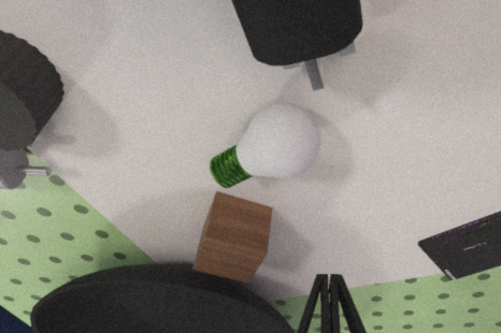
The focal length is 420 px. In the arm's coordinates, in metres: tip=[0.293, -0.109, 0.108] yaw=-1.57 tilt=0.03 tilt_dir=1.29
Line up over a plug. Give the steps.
Plug: pixel (295, 4)
Going straight down, the gripper lands at: (328, 117)
Gap right in the picture ≈ -0.014 m
Gap up in the picture ≈ 0.067 m
Picture right, in the arm's axes = (cos(yaw), sin(yaw)) = (cos(-1.57), sin(-1.57)) = (0.001, -1.000)
Picture up, in the arm's axes = (-sin(yaw), cos(yaw)) = (1.000, 0.001)
Move = gap right * picture right + gap up * picture up = -0.014 * (0.001, -1.000) + 0.067 * (1.000, 0.001) = (0.067, 0.014) m
Goal = tip + move = (0.293, -0.109) + (0.067, 0.014) = (0.360, -0.095) m
Length of the move = sqrt(0.067^2 + 0.014^2) = 0.068 m
Lined up before the move (within 0.02 m)? 0.068 >= 0.02, so no
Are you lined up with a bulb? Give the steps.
Bulb: pixel (270, 146)
Going straight down, the gripper lands at: (328, 117)
Gap right in the picture ≈ -0.024 m
Gap up in the picture ≈ 0.007 m (measured in the arm's xy plane; from this camera angle, the point appears below the landing spot)
Picture right, in the arm's axes = (cos(yaw), sin(yaw)) = (cos(-1.57), sin(-1.57)) = (0.001, -1.000)
Picture up, in the arm's axes = (-sin(yaw), cos(yaw)) = (1.000, 0.001)
Move = gap right * picture right + gap up * picture up = -0.024 * (0.001, -1.000) + 0.007 * (1.000, 0.001) = (0.007, 0.024) m
Goal = tip + move = (0.293, -0.109) + (0.007, 0.024) = (0.300, -0.085) m
Length of the move = sqrt(0.007^2 + 0.024^2) = 0.025 m
Lined up (within 0.02 m)? 0.025 >= 0.02, so no
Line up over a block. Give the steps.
Block: pixel (233, 237)
Going straight down, the gripper lands at: (328, 117)
Gap right in the picture ≈ -0.046 m
Gap up in the picture ≈ -0.058 m
Picture right, in the arm's axes = (cos(yaw), sin(yaw)) = (cos(-1.57), sin(-1.57)) = (0.001, -1.000)
Picture up, in the arm's axes = (-sin(yaw), cos(yaw)) = (1.000, 0.001)
Move = gap right * picture right + gap up * picture up = -0.046 * (0.001, -1.000) + (-0.058) * (1.000, 0.001) = (-0.058, 0.046) m
Goal = tip + move = (0.293, -0.109) + (-0.058, 0.046) = (0.235, -0.063) m
Length of the move = sqrt((-0.058)^2 + 0.046^2) = 0.074 m
Lined up before the move (within 0.02 m)? 0.074 >= 0.02, so no
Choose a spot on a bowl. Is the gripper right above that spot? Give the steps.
Bowl: pixel (166, 329)
Going straight down, the gripper lands at: (328, 117)
Gap right in the picture ≈ -0.126 m
Gap up in the picture ≈ -0.226 m
Picture right, in the arm's axes = (cos(yaw), sin(yaw)) = (cos(-1.57), sin(-1.57)) = (0.001, -1.000)
Picture up, in the arm's axes = (-sin(yaw), cos(yaw)) = (1.000, 0.001)
Move = gap right * picture right + gap up * picture up = -0.126 * (0.001, -1.000) + (-0.226) * (1.000, 0.001) = (-0.226, 0.126) m
Goal = tip + move = (0.293, -0.109) + (-0.226, 0.126) = (0.067, 0.017) m
Length of the move = sqrt((-0.226)^2 + 0.126^2) = 0.259 m
Lined up (within 0.02 m)? 0.259 >= 0.02, so no
